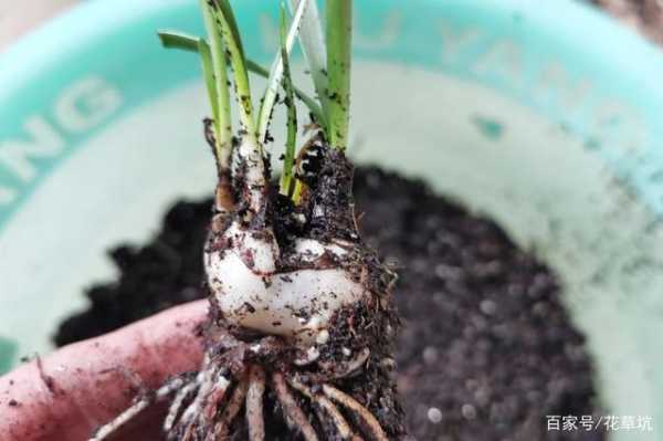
- Calculate the distance from the white root at pixel [178, 406] to the green shoot at pixel [251, 66]. In inches, please.
- Straight line: 3.0 inches.
- The white root at pixel [178, 406] — how wide is it in reality (inches)?
- roughly 0.1 inches
